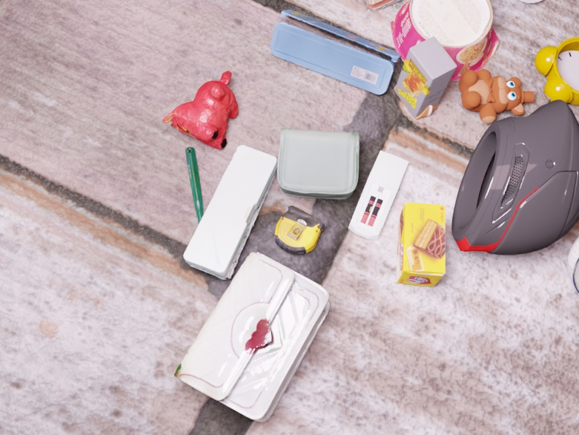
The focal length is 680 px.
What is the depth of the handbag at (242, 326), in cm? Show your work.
Edges: (292, 270), (219, 402)
Actual size ≈ 20.7 cm
Size in pixels = √((292 − 219)² + (402 − 270)²) = 151 px
Distance = focal length × actual size / size in pixels = 680 × 20.7 / 151 = 93.2 cm
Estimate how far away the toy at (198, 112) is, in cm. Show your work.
Edges: (228, 70), (195, 139)
Actual size ≈ 11.7 cm
Size in pixels = √((228 − 195)² + (139 − 70)²) = 76 px
Distance = focal length × actual size / size in pixels = 680 × 11.7 / 76 = 104.7 cm
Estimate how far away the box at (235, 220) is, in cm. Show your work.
Edges: (257, 149), (204, 273)
Actual size ≈ 19.7 cm
Size in pixels = √((257 − 204)² + (273 − 149)²) = 135 px
Distance = focal length × actual size / size in pixels = 680 × 19.7 / 135 = 99.2 cm
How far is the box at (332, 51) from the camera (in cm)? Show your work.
Edges: (272, 30), (392, 76)
Actual size ≈ 21.2 cm
Size in pixels = √((392 − 272)² + (76 − 30)²) = 129 px
Distance = focal length × actual size / size in pixels = 680 × 21.2 / 129 = 111.8 cm
